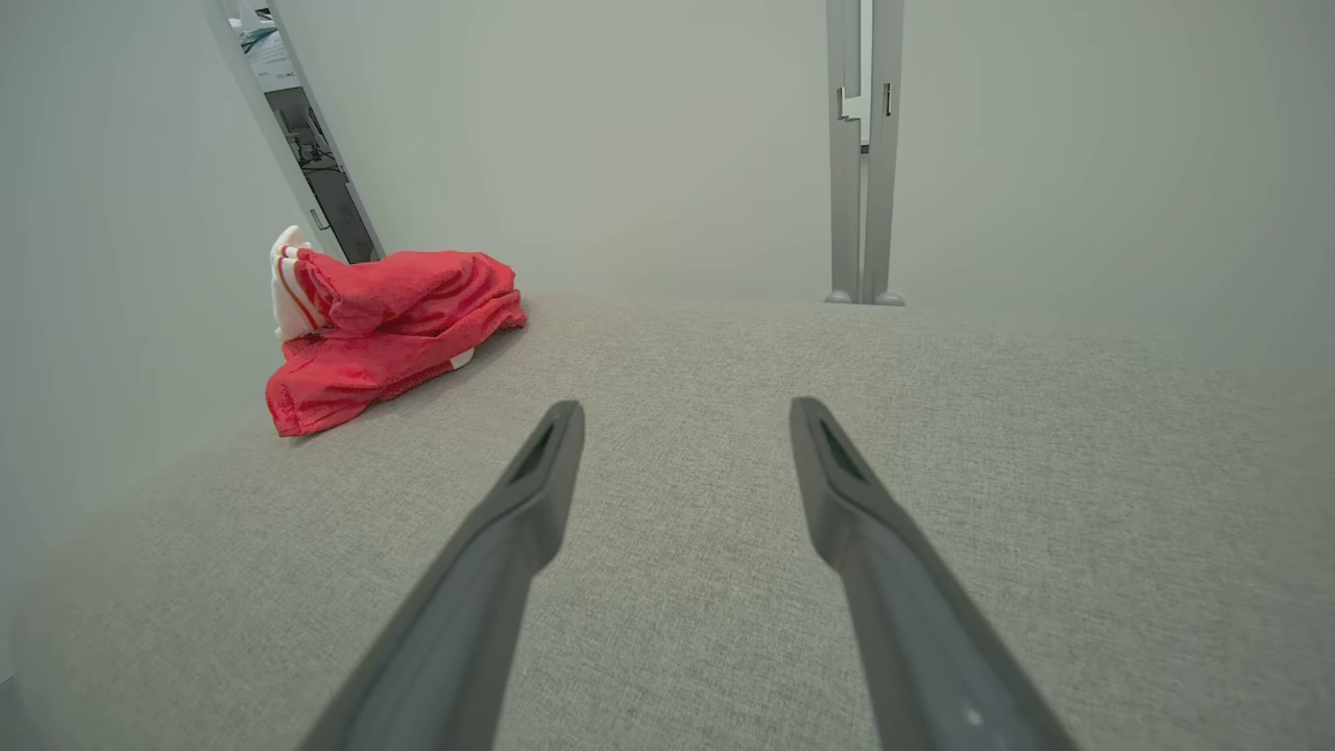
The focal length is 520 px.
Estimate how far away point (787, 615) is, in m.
0.201
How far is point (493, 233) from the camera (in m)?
0.969
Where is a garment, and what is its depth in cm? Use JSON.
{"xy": [391, 329], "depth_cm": 39.5}
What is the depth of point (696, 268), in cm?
82.2
